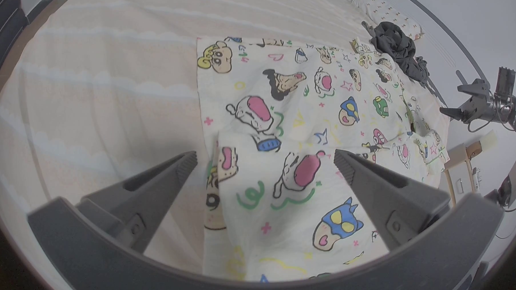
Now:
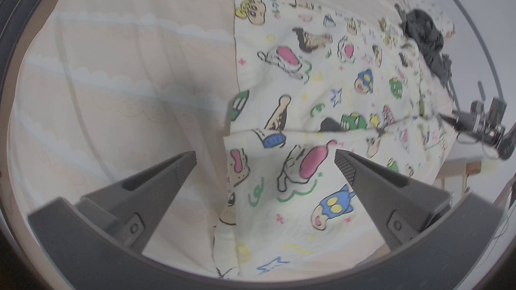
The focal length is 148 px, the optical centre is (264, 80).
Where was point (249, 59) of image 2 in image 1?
[216, 117]
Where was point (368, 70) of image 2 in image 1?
[350, 98]
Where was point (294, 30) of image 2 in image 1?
[264, 73]
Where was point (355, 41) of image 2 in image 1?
[331, 70]
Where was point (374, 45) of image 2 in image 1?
[351, 69]
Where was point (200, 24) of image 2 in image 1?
[159, 80]
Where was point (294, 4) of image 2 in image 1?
[262, 44]
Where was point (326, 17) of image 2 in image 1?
[297, 52]
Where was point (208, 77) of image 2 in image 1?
[170, 145]
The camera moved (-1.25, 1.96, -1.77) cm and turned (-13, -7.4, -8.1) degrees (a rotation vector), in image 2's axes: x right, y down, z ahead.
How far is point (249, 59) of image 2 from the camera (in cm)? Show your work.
Same point in image 1: (216, 117)
Lens distortion: small
Without the rotation = (216, 117) rotated by (13, 7.4, 8.1) degrees = (235, 77)
Shift in y = 77 - 59 = 18 px
Pixels from centre = 77 - 80 = -3 px
Depth = (focal length · move down - pixels from centre · move ahead) / shift = (148 · 1.96 - (-3) · (-1.77)) / 18 = (290.08 - 5.31) / 18 = 284.77 / 18 = 15.8 cm
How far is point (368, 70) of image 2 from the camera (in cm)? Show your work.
Same point in image 1: (350, 98)
Lens distortion: too large to triangulate
Depth by eye ≈ 22.1 cm
